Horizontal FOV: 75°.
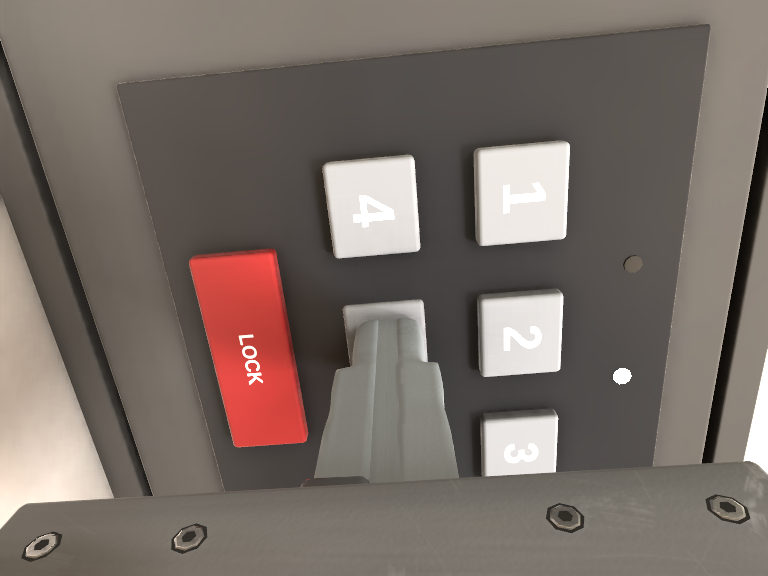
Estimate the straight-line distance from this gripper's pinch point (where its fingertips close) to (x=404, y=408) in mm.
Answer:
51

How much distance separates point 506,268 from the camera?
0.506 feet

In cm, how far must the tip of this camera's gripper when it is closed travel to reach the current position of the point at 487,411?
4.3

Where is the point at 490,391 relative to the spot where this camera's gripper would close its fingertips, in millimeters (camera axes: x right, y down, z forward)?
(34, 16, 8)

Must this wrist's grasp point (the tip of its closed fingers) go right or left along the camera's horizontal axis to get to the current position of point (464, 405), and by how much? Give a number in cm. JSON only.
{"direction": "right", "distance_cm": 2.6}

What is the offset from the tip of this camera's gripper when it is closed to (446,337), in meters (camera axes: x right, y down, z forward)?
(0.018, -0.003, 0.000)

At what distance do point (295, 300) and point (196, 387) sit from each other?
0.167 ft

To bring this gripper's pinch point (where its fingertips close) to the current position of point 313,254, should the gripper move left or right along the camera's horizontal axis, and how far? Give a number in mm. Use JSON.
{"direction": "left", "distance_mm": 24}

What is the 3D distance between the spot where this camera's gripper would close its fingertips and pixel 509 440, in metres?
0.05

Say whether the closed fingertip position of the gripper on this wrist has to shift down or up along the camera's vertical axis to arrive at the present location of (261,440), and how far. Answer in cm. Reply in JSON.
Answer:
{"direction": "down", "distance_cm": 3.4}

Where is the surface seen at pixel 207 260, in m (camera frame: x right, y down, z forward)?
(-0.053, -0.008, 0.149)

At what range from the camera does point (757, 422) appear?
1.880 feet

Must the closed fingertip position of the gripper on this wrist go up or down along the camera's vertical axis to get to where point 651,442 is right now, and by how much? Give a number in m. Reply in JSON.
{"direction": "down", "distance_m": 0.036}

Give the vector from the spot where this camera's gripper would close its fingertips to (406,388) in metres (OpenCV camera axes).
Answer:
(0.003, 0.005, -0.044)

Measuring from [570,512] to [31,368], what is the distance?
164 mm

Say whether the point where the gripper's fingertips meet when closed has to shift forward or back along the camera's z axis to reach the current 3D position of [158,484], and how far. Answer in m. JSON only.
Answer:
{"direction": "forward", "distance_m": 0.027}

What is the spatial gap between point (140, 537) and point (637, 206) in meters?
0.15

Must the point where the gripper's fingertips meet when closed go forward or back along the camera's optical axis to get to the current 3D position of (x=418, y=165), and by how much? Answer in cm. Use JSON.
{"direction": "back", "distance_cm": 2.0}

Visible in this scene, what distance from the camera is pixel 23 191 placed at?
149 millimetres

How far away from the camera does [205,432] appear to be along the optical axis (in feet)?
0.59
